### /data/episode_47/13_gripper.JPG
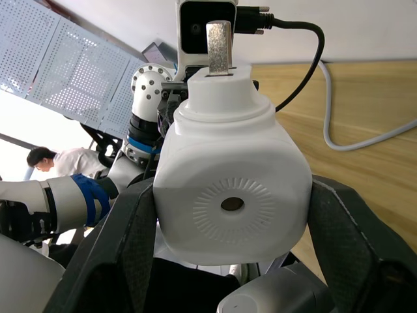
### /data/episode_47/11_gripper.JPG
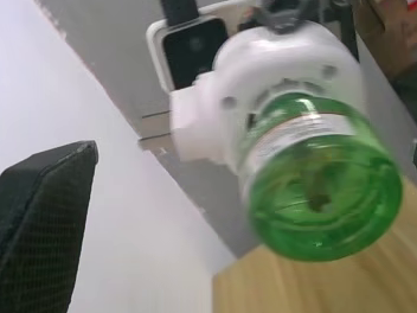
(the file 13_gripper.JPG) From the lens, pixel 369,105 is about 34.3 cm away.
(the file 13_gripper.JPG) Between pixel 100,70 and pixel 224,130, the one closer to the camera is pixel 224,130.
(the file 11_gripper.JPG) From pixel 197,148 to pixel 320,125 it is 6.1 cm.
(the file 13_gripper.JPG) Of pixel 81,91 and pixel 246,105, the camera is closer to pixel 246,105.
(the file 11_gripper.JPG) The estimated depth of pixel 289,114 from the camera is 14.8 cm.
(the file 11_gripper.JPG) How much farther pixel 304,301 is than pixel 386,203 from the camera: 34.9 cm.
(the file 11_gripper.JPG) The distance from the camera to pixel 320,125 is 13.7 cm.
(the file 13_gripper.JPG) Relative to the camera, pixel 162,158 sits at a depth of 9.0 cm.
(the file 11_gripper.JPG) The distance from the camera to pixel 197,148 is 18.5 cm.
